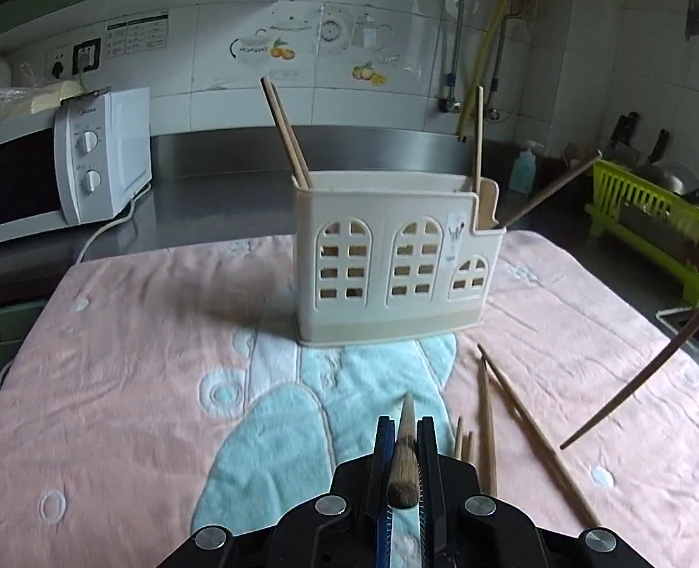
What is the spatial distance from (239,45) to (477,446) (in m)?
1.02

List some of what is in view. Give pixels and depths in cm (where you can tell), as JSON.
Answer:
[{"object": "white holder", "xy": [399, 256], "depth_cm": 32.1}, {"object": "towel", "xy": [120, 427], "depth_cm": 24.7}, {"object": "chopstick", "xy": [403, 459]}]

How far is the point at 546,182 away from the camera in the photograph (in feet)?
3.36

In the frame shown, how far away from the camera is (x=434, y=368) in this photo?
1.079 feet

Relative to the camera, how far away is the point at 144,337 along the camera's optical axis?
34.4cm

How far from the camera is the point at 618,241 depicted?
73.2 cm

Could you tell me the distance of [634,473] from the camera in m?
0.22

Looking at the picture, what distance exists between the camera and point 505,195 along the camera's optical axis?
98.0 cm

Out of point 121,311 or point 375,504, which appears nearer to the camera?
point 375,504

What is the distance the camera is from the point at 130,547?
0.17m

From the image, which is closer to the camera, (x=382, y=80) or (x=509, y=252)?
(x=509, y=252)

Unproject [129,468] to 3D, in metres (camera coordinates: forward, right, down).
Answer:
(0.218, -0.159, 0.119)

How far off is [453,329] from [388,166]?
0.82m

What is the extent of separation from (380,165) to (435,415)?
0.92 m

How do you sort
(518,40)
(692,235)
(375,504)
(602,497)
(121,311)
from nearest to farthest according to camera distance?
(375,504)
(602,497)
(121,311)
(692,235)
(518,40)

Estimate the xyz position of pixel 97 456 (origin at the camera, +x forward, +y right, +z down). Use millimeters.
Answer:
(221, -190, 115)

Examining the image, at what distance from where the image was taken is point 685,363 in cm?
33.9
